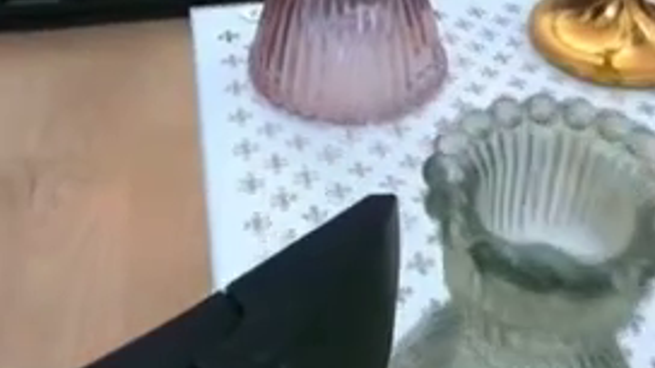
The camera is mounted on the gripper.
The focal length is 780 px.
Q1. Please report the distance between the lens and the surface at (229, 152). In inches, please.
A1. 10 inches.

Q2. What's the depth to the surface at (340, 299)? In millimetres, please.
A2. 80 millimetres.

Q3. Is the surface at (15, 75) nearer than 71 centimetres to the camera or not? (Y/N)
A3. Y.

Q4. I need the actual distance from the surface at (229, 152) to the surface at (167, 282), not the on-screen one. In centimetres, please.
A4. 16 centimetres.

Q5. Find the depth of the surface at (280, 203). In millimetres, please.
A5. 231 millimetres.

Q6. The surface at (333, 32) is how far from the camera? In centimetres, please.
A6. 24 centimetres.

